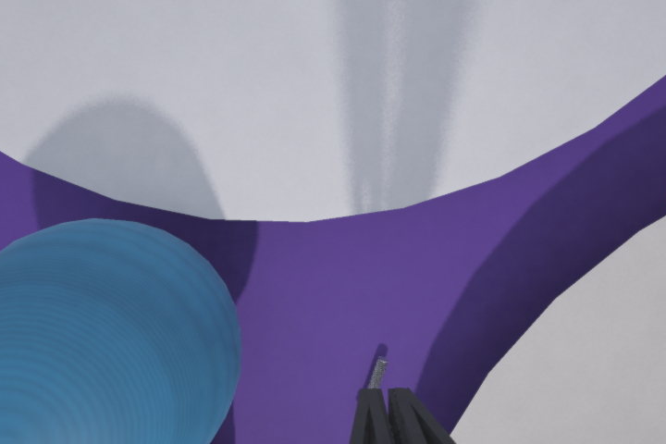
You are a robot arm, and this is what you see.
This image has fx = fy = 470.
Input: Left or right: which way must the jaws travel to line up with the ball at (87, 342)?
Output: Left!
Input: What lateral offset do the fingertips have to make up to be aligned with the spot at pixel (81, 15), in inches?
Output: My estimate is 2.5 inches left.
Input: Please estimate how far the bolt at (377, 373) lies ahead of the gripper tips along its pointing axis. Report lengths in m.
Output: Looks like 0.038 metres.
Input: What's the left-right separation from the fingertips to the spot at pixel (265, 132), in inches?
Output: Roughly 0.9 inches left for the spot at pixel (265, 132).
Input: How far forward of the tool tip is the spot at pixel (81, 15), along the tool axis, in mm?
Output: 33 millimetres in the pointing direction.
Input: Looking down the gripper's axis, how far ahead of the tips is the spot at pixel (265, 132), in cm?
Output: That'd be 2.7 centimetres.
